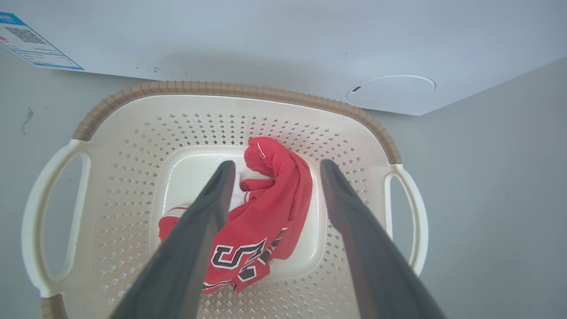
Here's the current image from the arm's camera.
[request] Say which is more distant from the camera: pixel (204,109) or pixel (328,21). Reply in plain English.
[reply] Farther: pixel (204,109)
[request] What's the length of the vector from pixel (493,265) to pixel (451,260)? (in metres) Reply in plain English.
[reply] Around 0.101 metres, point to point.
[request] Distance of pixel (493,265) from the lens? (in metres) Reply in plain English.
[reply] Close to 0.408 metres.
